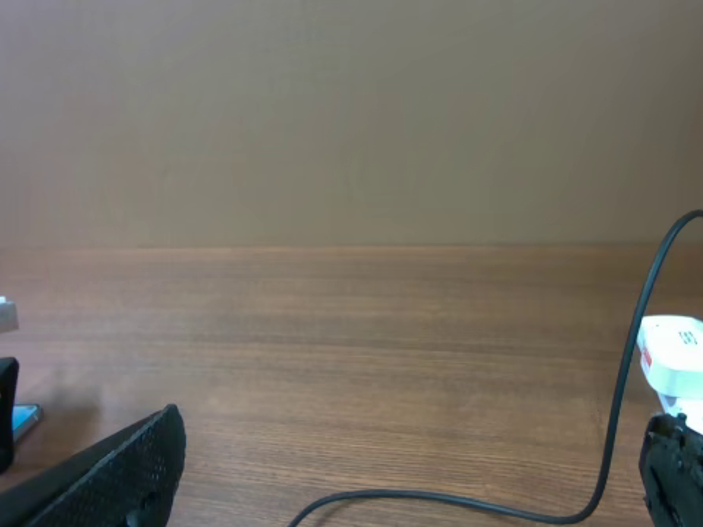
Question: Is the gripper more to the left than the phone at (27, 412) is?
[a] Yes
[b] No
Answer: [b] No

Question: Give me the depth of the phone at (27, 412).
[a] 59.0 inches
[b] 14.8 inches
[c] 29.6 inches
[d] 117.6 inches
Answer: [b] 14.8 inches

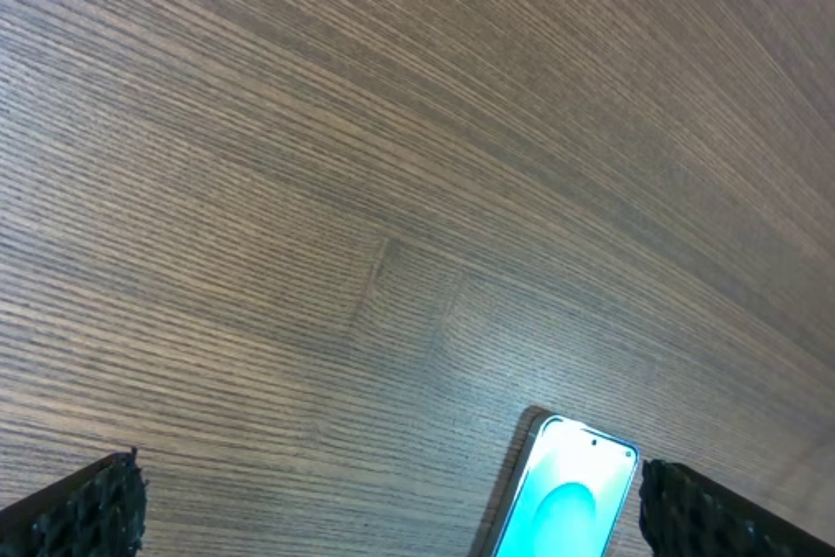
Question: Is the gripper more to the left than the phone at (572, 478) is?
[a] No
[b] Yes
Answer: [b] Yes

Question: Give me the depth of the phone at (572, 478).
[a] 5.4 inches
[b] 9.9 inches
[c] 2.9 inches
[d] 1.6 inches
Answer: [b] 9.9 inches

